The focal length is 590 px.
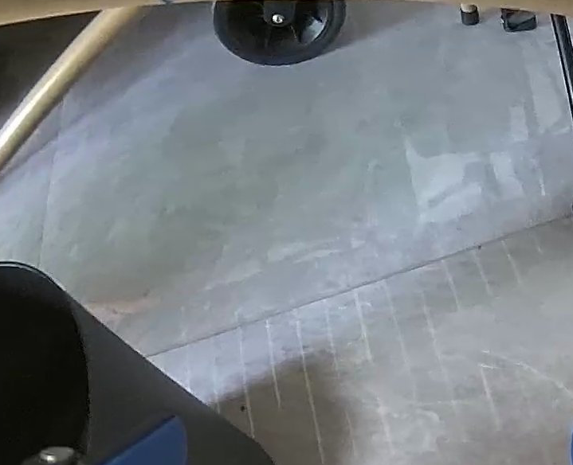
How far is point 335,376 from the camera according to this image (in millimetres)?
513

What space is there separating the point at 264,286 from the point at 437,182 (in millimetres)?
205

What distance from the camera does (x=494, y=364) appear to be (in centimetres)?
46.8

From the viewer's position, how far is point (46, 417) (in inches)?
17.55

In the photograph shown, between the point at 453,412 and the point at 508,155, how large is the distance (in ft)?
0.909

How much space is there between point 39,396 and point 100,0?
343mm

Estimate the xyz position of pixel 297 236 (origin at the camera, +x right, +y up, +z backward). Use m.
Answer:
(0.011, -0.004, -0.613)

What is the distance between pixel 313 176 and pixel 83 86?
514mm

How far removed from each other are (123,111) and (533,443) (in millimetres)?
711

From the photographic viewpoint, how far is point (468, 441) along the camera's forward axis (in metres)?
0.440

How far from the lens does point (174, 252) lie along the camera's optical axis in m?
0.661

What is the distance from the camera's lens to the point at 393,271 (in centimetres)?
55.2

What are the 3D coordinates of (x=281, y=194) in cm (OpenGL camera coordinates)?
(-0.6, 4.2, -65.2)

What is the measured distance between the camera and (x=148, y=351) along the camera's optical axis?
23.67 inches

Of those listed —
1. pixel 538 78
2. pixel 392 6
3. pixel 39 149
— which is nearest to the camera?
pixel 538 78

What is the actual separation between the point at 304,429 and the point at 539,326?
8.84 inches

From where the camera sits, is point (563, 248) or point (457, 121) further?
point (457, 121)

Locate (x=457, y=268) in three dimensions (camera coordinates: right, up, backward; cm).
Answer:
(15.7, -3.3, -52.9)

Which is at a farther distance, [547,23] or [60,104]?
[60,104]

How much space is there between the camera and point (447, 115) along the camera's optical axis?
2.090 feet

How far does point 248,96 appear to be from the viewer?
767 mm

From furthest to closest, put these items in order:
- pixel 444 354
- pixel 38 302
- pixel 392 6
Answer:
pixel 392 6, pixel 444 354, pixel 38 302
